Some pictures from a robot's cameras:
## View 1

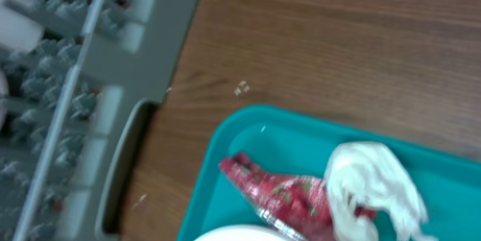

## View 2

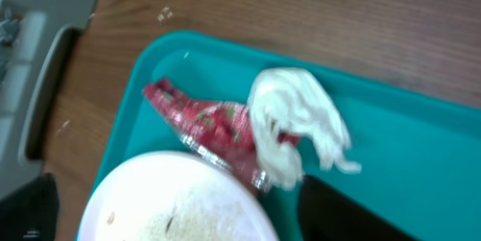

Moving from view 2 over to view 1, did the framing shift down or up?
Up.
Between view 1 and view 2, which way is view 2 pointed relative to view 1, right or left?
Right.
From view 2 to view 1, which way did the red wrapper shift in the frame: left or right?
Right.
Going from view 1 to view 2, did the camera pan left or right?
Right.
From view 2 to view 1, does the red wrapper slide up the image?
No.
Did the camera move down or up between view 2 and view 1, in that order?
Up.
